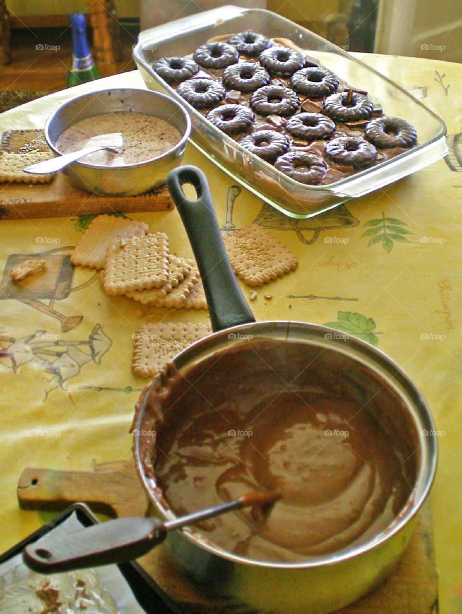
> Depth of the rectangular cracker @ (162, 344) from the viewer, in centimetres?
75.6 centimetres
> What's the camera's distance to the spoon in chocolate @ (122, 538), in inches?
21.1 inches
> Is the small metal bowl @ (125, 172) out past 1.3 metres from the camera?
No
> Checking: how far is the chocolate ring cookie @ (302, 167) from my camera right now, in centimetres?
91.7 centimetres
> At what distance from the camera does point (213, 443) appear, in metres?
0.657 metres
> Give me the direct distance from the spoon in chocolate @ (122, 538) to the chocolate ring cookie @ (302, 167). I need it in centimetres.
49.1 centimetres
